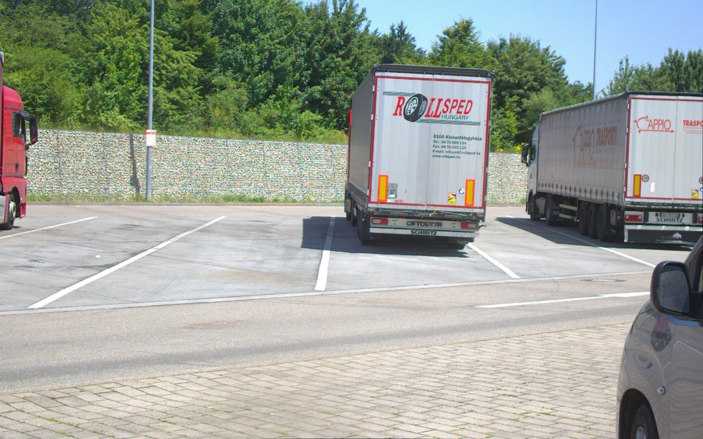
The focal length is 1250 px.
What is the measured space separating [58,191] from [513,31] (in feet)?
118

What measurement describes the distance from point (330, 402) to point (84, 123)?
41.8 m

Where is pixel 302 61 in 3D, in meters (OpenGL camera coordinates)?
(-2.16, 7.04, -57.81)

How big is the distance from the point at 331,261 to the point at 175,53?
31.2 metres

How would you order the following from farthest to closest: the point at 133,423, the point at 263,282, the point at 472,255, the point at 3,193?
the point at 3,193 → the point at 472,255 → the point at 263,282 → the point at 133,423

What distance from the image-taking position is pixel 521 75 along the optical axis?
231ft

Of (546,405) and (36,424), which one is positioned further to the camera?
(546,405)

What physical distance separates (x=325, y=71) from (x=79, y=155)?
16.8 metres

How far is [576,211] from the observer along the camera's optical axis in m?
42.5

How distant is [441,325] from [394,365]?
4.06m

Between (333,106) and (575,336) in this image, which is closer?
(575,336)

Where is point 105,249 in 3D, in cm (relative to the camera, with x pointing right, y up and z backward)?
(-482, -68, -2478)

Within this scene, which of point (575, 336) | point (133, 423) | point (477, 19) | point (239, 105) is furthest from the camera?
point (477, 19)

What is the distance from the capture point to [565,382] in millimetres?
9339

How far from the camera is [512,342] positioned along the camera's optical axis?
11.4m

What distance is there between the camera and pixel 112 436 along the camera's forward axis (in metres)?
6.98

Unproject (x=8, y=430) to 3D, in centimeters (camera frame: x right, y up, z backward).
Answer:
(-195, -122, -717)

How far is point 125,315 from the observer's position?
1509cm

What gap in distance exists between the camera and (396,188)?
87.4 ft

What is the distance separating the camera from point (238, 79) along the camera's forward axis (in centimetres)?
5429

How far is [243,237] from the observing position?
29777mm

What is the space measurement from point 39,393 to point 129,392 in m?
0.93

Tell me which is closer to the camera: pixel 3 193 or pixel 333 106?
pixel 3 193
